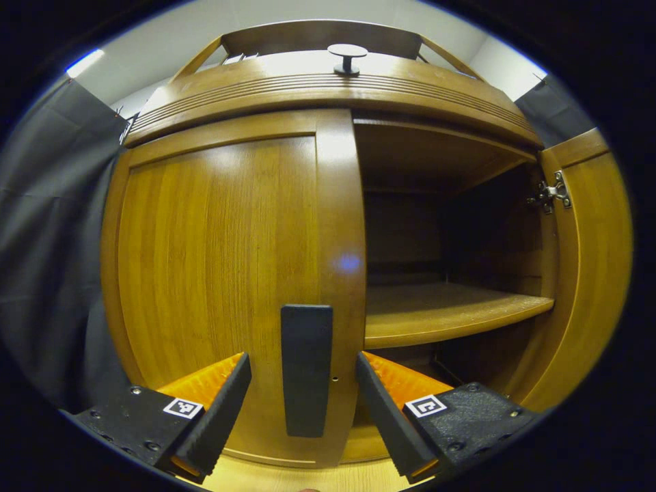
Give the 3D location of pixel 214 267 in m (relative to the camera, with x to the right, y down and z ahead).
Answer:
(-0.088, 0.019, 0.154)

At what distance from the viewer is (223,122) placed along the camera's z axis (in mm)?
162

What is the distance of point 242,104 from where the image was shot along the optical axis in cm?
15.8

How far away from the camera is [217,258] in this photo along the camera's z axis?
0.155 m

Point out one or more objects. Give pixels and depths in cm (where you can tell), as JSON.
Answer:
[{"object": "round knob", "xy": [346, 56]}, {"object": "wooden shoe cabinet", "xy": [223, 246], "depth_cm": 15.6}, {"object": "bare shelf", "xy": [449, 318]}]

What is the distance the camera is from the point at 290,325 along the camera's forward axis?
0.398 feet

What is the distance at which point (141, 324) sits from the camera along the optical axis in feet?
0.473

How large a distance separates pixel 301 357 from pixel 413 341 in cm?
8.2

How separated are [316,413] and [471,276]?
0.401 m

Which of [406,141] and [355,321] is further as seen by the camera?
[406,141]

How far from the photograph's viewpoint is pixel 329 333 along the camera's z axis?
12.0 cm

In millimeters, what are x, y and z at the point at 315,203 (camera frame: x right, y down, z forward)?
(-9, -36, 159)

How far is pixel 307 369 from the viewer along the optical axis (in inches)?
4.63

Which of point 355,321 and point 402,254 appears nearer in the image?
point 355,321

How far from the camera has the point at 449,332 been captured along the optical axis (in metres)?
0.139

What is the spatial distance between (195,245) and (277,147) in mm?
115

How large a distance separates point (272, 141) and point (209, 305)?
16.3 centimetres

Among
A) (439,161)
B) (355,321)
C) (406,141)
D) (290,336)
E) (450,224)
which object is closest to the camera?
(290,336)
